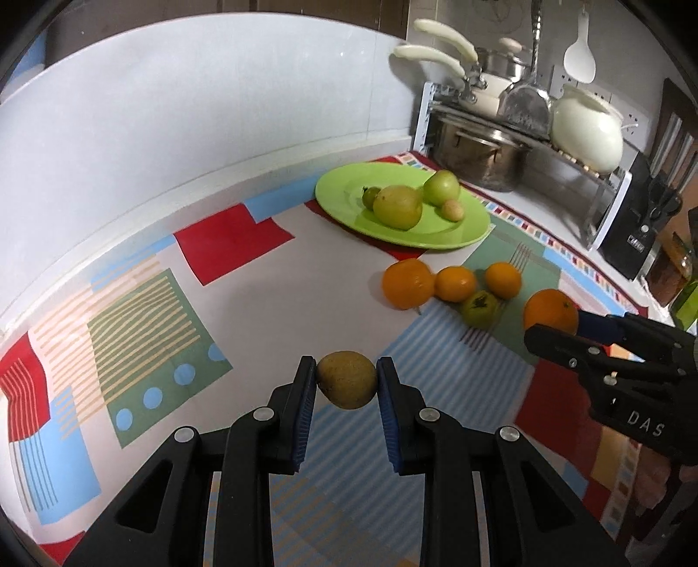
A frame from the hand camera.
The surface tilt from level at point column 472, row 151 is 83°.
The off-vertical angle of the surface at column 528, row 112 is 1°.
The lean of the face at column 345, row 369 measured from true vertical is 76°.
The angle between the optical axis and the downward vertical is 45°.
